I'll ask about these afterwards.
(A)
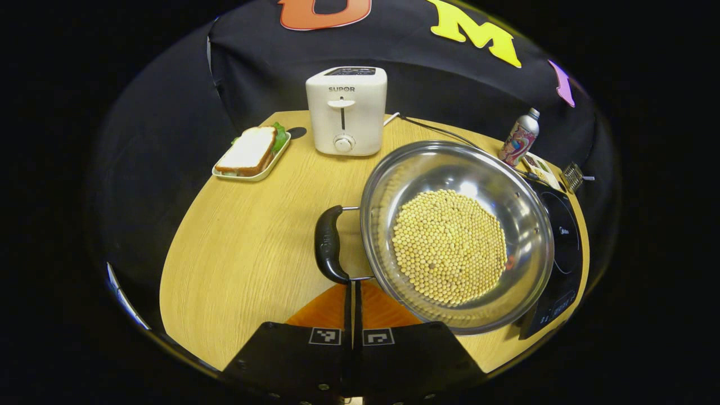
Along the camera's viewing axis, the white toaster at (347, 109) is nine inches out.
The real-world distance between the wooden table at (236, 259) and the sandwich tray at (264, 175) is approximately six inches.
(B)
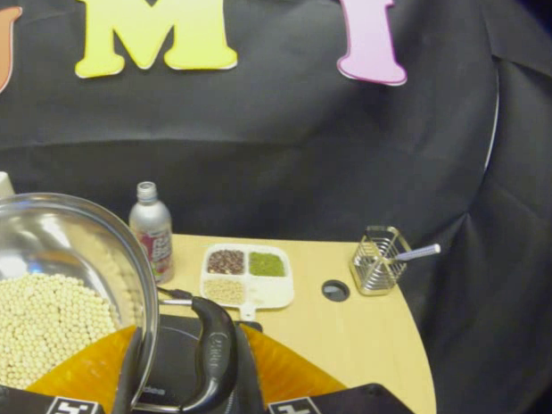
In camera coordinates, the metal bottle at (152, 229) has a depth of fifteen inches.
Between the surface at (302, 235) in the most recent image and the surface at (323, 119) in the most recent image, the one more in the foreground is the surface at (323, 119) in the most recent image.
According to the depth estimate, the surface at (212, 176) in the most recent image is twenty-five inches from the camera.
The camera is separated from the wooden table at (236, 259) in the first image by seven inches.
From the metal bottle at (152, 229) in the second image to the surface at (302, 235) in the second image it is eighteen inches.
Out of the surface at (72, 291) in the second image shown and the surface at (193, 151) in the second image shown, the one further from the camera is the surface at (193, 151) in the second image shown.
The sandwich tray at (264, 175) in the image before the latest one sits ten inches from the camera.
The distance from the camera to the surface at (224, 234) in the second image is twenty-nine inches.
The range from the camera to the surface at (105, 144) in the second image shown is twenty-two inches.
